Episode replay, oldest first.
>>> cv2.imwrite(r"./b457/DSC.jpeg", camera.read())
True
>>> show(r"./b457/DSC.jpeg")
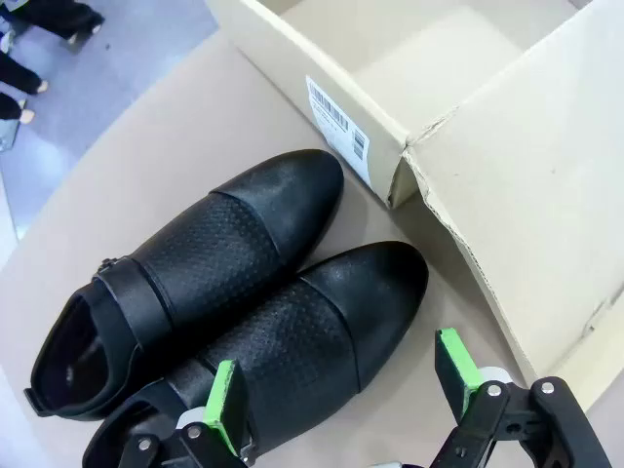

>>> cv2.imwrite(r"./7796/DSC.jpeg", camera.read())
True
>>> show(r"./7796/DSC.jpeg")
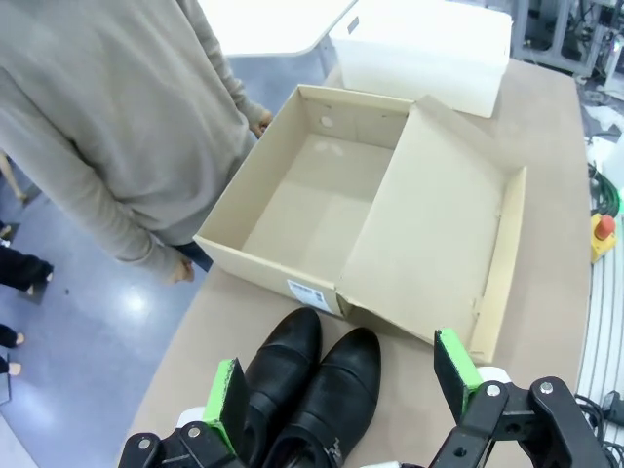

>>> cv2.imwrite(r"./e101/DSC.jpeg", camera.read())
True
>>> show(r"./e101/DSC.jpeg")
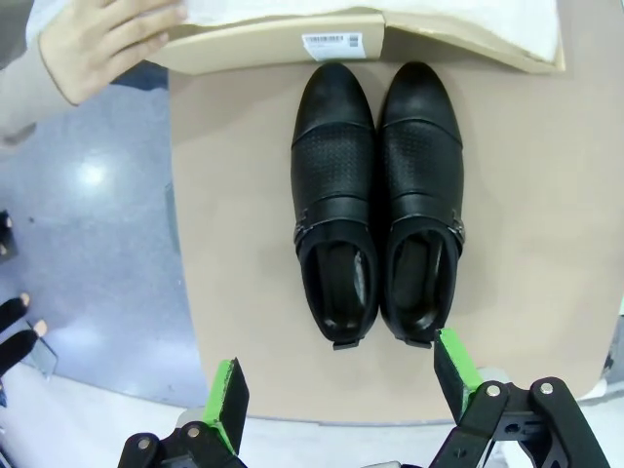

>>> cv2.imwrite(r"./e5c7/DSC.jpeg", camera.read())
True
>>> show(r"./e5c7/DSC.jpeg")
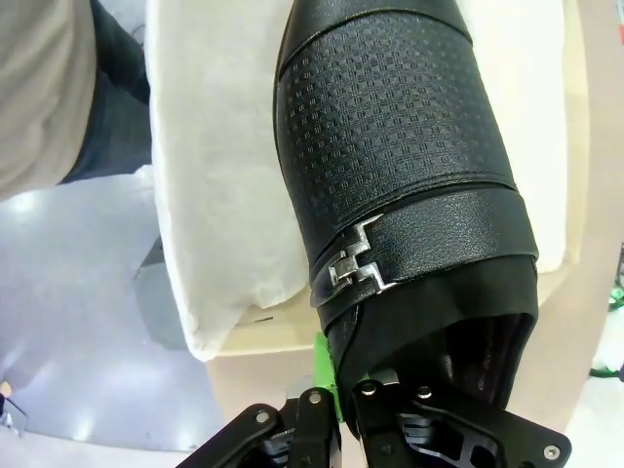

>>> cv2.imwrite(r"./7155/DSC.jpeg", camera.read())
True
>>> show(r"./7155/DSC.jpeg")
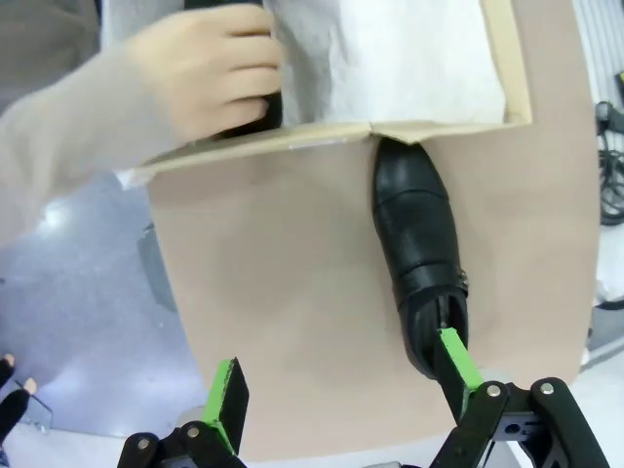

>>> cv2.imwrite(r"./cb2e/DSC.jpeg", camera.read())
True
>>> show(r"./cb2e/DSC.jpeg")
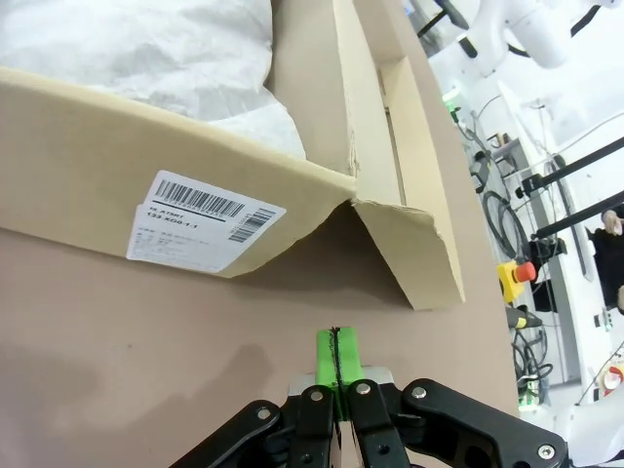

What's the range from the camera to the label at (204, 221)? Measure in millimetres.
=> Looks like 136 mm.
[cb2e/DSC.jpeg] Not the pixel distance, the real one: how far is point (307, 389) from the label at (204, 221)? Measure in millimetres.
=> They're about 75 mm apart.
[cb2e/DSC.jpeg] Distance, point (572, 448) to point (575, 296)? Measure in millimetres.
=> 573 mm
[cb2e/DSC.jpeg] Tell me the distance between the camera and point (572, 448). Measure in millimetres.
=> Depth: 374 mm.
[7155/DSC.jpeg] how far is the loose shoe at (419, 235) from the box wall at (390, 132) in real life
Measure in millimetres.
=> Around 124 mm, point to point.
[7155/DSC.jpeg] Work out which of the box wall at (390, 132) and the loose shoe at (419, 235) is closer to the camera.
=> The box wall.
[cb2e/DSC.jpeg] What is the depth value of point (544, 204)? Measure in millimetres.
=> Roughly 886 mm.
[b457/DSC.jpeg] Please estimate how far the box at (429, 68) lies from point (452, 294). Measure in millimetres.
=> Looks like 182 mm.
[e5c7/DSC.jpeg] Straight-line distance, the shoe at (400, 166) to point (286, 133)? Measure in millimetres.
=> Roughly 52 mm.
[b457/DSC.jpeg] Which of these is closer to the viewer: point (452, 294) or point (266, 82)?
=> The nearer one is point (452, 294).
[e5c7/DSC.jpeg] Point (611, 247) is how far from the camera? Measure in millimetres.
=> I'd estimate 390 mm.
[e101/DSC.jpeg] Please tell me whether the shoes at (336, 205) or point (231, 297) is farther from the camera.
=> Point (231, 297) is the farther one.
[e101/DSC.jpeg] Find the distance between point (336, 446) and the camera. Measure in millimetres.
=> I'd estimate 1577 mm.
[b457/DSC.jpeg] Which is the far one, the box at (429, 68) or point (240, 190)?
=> The box at (429, 68), it's more distant.
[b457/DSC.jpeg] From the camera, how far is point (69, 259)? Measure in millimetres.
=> About 293 mm.
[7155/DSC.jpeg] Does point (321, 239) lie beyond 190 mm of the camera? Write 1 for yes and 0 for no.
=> 1
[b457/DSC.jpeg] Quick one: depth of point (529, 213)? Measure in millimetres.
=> Somewhere near 146 mm.
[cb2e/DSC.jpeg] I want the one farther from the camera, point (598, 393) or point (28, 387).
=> The more distant is point (598, 393).
